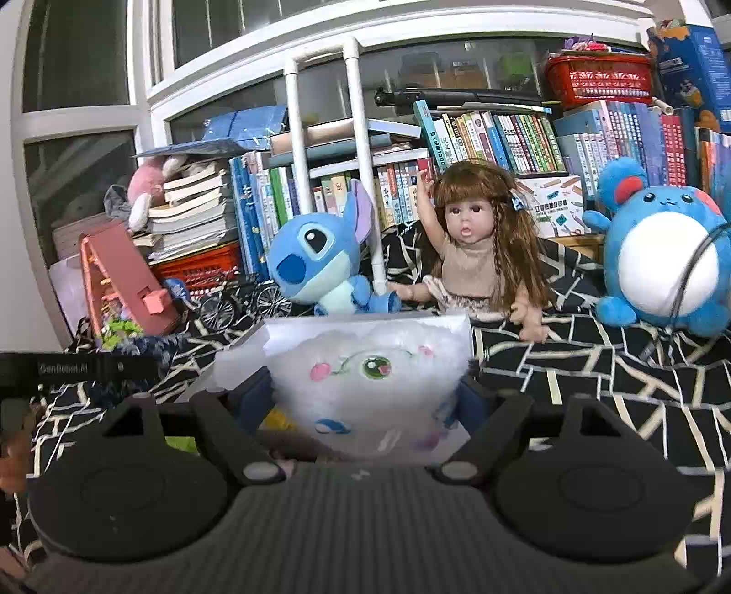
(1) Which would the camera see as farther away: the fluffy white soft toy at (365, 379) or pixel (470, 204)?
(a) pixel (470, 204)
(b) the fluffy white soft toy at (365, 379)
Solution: a
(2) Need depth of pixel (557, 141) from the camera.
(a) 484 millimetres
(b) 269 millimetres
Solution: a
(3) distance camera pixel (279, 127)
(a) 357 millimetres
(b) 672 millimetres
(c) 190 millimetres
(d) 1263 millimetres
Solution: b
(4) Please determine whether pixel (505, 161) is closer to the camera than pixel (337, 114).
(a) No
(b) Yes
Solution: b
